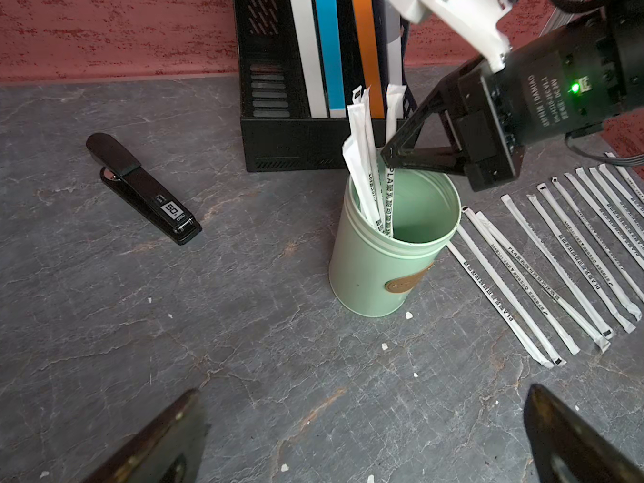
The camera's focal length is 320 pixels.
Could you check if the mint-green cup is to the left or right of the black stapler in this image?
right

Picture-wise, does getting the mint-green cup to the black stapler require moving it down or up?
up

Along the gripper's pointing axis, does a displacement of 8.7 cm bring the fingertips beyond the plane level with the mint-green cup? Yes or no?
No.

